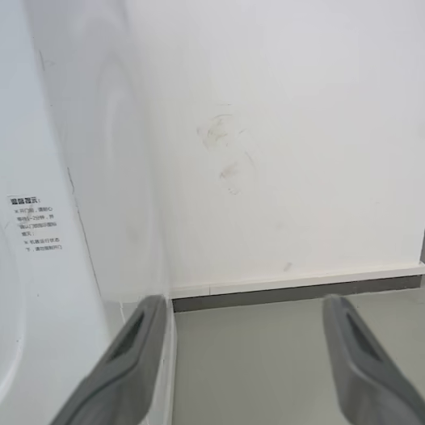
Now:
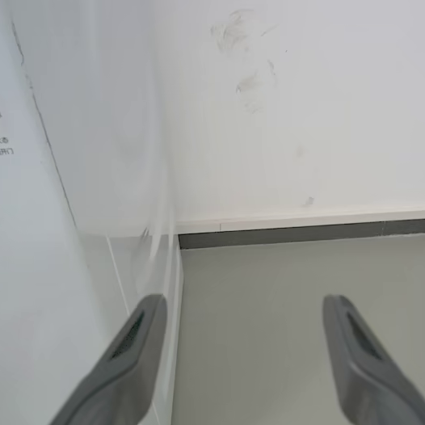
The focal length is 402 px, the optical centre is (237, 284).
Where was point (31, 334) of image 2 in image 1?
[59, 381]
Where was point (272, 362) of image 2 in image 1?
[260, 411]
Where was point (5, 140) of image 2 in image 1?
[57, 239]
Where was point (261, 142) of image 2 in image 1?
[243, 218]
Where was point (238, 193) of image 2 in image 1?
[225, 261]
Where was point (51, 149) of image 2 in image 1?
[87, 244]
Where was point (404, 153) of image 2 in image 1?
[366, 222]
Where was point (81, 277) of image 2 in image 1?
[102, 334]
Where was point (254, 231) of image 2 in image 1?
[240, 294]
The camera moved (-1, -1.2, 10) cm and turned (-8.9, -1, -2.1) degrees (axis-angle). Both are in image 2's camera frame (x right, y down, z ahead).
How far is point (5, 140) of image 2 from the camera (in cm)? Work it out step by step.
In image 1: (57, 239)
Lens distortion: small
With the camera's turn undone = (57, 239) rotated by (8.9, 1, 2.1) degrees = (63, 168)
Parallax in x = 63 - 5 = 58 px
Pixels from centre = 63 - 237 = -174 px
Depth = (focal length · move right - pixels from centre · move ahead) / parallax = (402 · (-1) - (-174) · 10) / 58 = (-402 - (-1740)) / 58 = 1338 / 58 = 23.1 cm
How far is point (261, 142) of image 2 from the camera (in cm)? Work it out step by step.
In image 1: (243, 218)
Lens distortion: small
With the camera's turn undone = (243, 218) rotated by (8.9, 1, 2.1) degrees = (254, 152)
Parallax in y = 152 - 142 = 10 px
Pixels from centre = 152 - 284 = -132 px
Depth = (focal length · move down - pixels from centre · move ahead) / parallax = (402 · (-1.2) - (-132) · 10) / 10 = (-482.4 - (-1320)) / 10 = 837.6 / 10 = 83.8 cm
